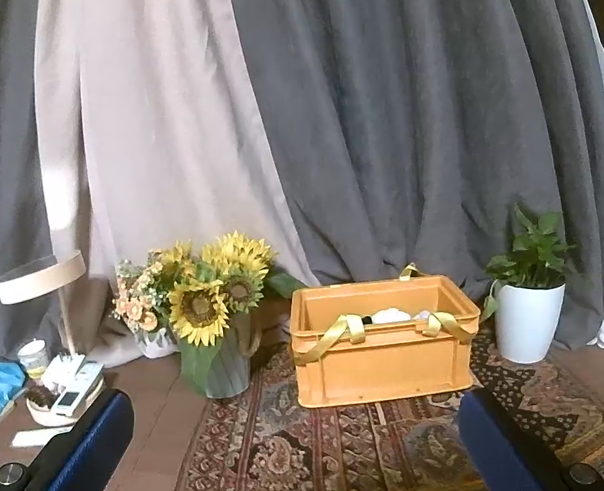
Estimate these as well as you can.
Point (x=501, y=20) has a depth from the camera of 0.56 m.
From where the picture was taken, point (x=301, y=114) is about 0.68 m away.
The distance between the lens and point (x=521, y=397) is 0.54 m.
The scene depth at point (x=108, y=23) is 0.60 m.
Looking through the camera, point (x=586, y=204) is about 0.56 m away.
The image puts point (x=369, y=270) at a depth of 0.76 m.
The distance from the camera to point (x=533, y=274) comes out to 0.62 m.
